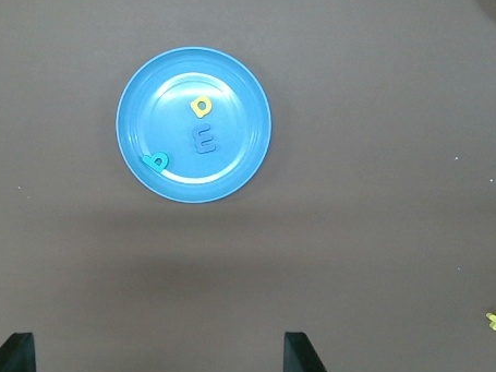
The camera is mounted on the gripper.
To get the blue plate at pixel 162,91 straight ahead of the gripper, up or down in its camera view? up
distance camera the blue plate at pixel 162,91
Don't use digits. fifty-five centimetres
